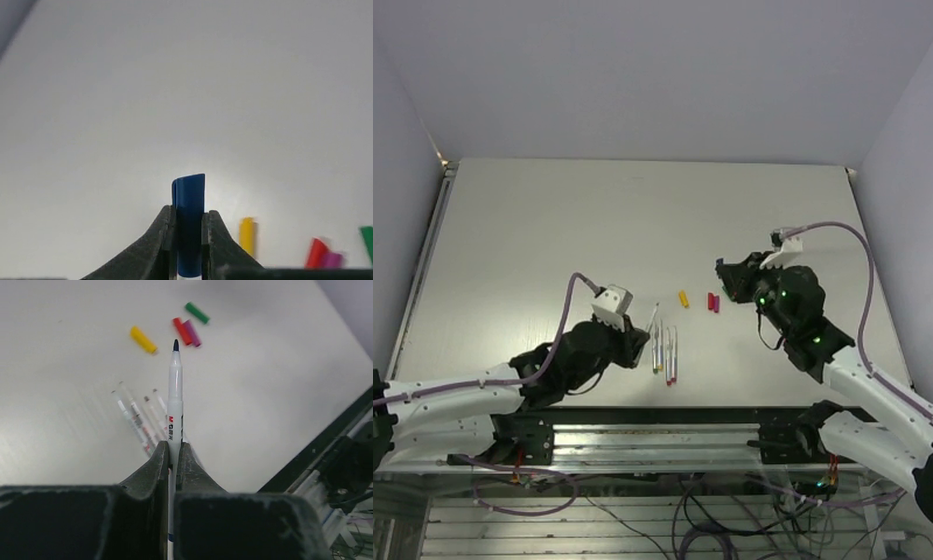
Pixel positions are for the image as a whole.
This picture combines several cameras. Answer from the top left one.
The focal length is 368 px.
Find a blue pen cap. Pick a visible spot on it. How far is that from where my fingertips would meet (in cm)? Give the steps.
Where the fingertips would meet: at (200, 213), depth ≈ 14.9 cm
Blue pen cap: at (188, 202), depth ≈ 14.3 cm
Forward = object depth - fingertip depth = 14.3 - 14.9 = -0.6 cm
Right of the fingertips ≈ -0.5 cm
Down from the fingertips ≈ -0.5 cm
Straight-line distance = sqrt(forward^2 + right^2 + down^2) = sqrt((-0.6)^2 + (-0.5)^2 + (-0.5)^2) = 0.9 cm
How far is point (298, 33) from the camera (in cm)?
42.6
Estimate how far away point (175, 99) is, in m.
0.463
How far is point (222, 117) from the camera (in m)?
0.419
